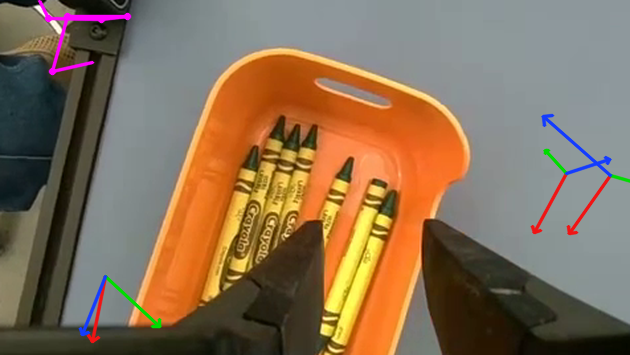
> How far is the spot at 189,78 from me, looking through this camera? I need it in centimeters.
About 22.6 cm
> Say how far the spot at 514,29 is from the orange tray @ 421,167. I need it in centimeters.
About 10.3 cm
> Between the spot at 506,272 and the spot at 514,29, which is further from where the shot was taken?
The spot at 514,29
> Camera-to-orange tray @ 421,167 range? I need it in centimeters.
About 20.5 cm
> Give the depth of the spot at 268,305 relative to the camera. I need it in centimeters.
About 6.6 cm
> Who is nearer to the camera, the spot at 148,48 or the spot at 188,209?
The spot at 188,209
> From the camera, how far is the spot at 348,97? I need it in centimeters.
About 18.8 cm
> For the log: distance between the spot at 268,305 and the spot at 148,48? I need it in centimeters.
About 19.9 cm
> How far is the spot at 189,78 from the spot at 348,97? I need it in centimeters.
About 9.0 cm
